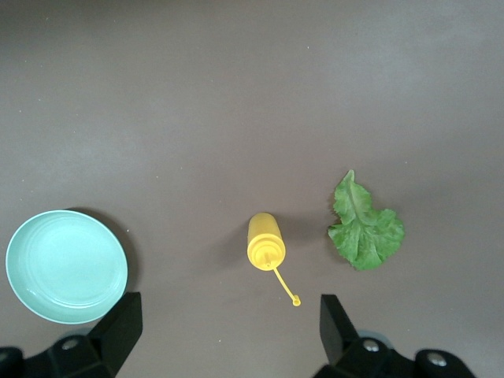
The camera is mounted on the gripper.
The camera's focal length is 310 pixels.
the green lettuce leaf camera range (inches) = 20.2
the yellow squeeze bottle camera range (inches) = 14.5
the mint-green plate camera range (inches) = 20.4
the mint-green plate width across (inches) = 7.8
